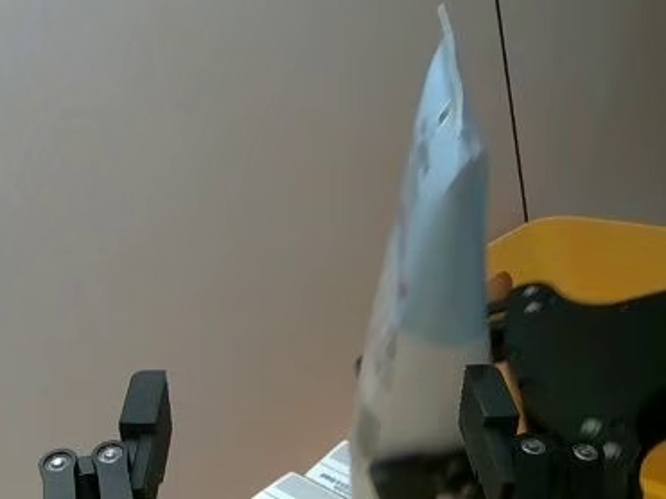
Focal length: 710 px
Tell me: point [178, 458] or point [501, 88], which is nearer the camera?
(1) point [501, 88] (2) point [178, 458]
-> (2)
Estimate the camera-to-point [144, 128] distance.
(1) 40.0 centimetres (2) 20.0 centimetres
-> (1)
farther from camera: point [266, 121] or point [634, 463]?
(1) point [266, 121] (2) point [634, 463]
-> (1)
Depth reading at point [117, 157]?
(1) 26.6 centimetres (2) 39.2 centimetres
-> (2)
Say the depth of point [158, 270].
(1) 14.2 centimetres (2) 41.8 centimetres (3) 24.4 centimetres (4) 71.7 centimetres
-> (2)
